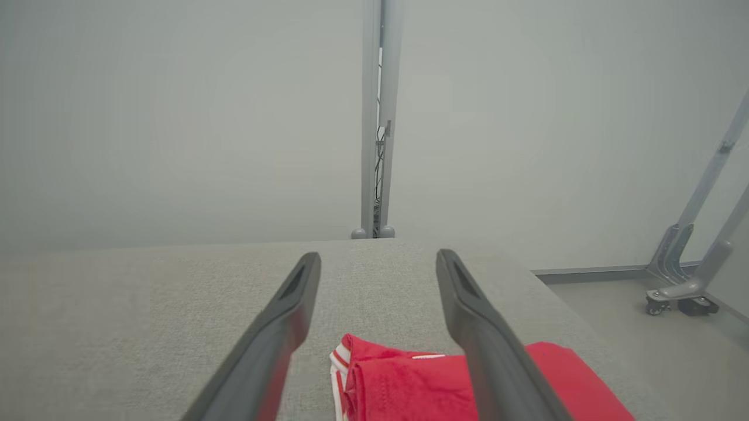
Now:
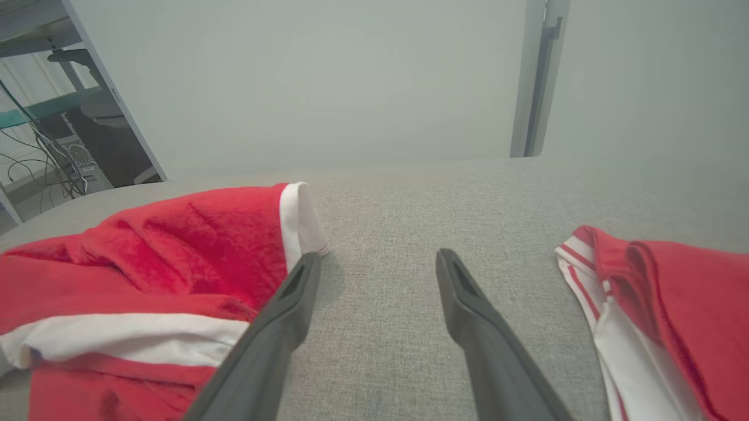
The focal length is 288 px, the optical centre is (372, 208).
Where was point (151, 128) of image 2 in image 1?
out of view
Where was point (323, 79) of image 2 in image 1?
[172, 145]
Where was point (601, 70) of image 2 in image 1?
[426, 161]
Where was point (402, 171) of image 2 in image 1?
[233, 258]
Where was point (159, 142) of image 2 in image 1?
out of view
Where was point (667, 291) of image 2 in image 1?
[371, 409]
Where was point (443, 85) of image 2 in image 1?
[299, 162]
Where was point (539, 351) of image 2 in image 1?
out of view
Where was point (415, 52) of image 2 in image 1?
[270, 131]
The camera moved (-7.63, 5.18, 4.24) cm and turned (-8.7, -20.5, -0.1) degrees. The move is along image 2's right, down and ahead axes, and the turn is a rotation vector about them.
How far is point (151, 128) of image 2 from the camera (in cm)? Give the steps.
Match in image 1: out of view, so can't triangulate
Depth by eye ≈ 70.4 cm
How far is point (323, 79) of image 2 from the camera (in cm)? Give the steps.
Match in image 1: (172, 145)
Lens distortion: small
With the camera's turn undone = (172, 145) rotated by (8.7, 20.5, 0.1) degrees = (294, 111)
Disparity in y = 111 − 79 = 32 px
Pixels from centre = 111 − 208 = -97 px
Depth = (focal length × move down − pixels from centre × move ahead) / disparity = (288 × 5.18 − (-97) × 4.24) / 32 = (1491.84 − (-411.28)) / 32 = 1903.12 / 32 = 59.5 cm
